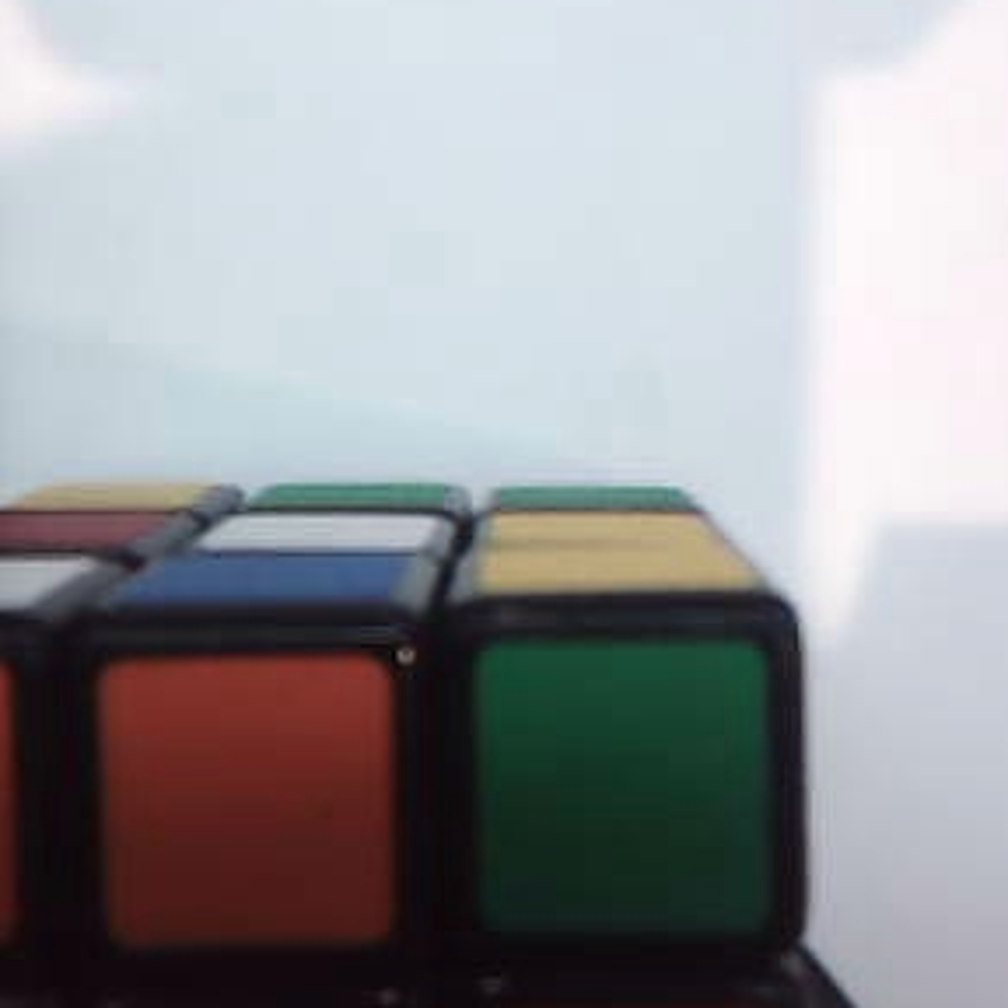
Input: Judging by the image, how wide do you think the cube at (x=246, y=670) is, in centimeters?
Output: 1.6 centimeters
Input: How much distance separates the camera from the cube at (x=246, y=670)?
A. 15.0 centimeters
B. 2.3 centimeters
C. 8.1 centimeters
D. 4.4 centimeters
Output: C.
